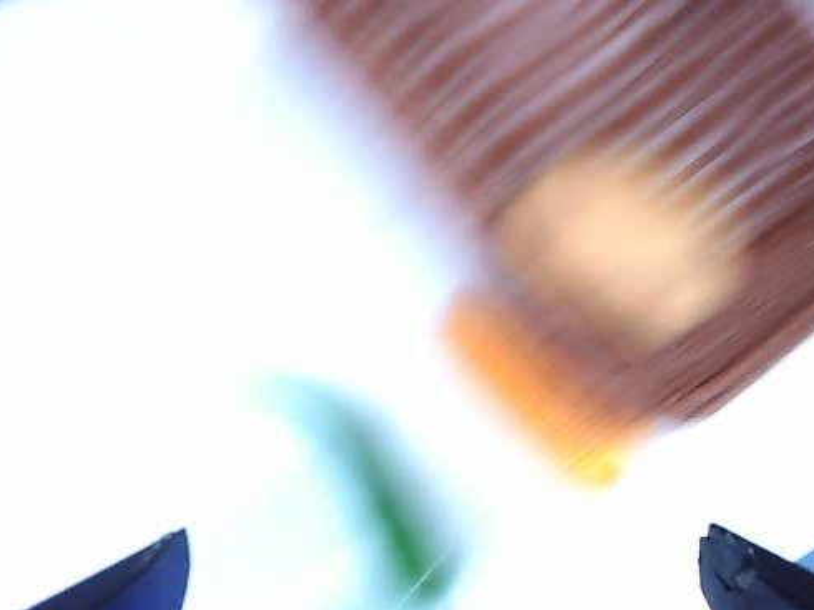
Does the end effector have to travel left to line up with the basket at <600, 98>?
No.

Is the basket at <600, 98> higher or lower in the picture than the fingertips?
Higher.

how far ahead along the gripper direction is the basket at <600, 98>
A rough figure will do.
0.31 metres.

